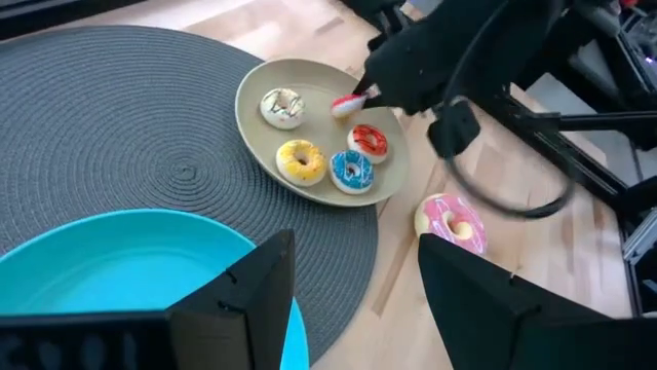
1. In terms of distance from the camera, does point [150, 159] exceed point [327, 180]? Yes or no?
no
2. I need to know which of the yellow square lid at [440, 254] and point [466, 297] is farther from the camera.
yellow square lid not found
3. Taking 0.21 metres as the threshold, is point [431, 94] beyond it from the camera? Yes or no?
yes
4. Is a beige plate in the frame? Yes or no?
yes
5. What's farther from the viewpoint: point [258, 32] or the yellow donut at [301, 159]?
point [258, 32]
